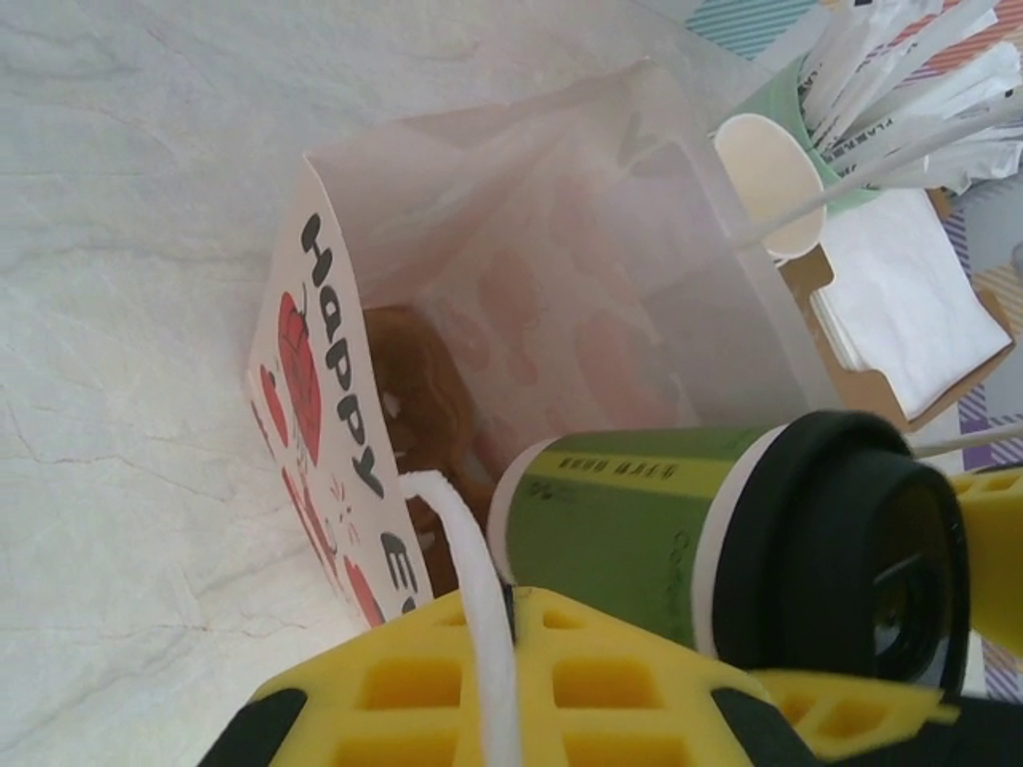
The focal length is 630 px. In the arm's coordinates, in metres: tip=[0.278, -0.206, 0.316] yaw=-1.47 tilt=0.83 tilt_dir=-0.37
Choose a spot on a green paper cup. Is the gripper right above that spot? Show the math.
Green paper cup: at (616, 521)
Going straight down, the gripper lands at: (267, 574)
Error right in the image ≈ 0.056 m
Error up in the image ≈ 0.017 m
Image right, in the arm's axes = (cos(yaw), sin(yaw)) = (cos(-1.47), sin(-1.47)) = (0.101, -0.995)
Image up, in the arm's axes = (-sin(yaw), cos(yaw)) = (0.995, 0.101)
Move = error right × image right + error up × image up = 0.056 × (0.101, -0.995) + 0.017 × (0.995, 0.101) = (0.023, -0.054) m
New position = tip + move = (0.278, -0.206) + (0.023, -0.054) = (0.301, -0.260) m
Distance to move = √(0.023² + (-0.054)²) = 0.059 m
Lined up (within 0.02 m)? 0.059 ≥ 0.02, so no
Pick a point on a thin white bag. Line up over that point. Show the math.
Thin white bag: at (526, 194)
Going straight down, the gripper lands at: (267, 574)
Error right in the image ≈ 0.063 m
Error up in the image ≈ 0.148 m
Image right, in the arm's axes = (cos(yaw), sin(yaw)) = (cos(-1.47), sin(-1.47)) = (0.101, -0.995)
Image up, in the arm's axes = (-sin(yaw), cos(yaw)) = (0.995, 0.101)
Move = error right × image right + error up × image up = 0.063 × (0.101, -0.995) + 0.148 × (0.995, 0.101) = (0.154, -0.048) m
New position = tip + move = (0.278, -0.206) + (0.154, -0.048) = (0.432, -0.254) m
Distance to move = √(0.154² + (-0.048)²) = 0.161 m
Already lined up (within 0.02 m)? 0.161 ≥ 0.02, so no
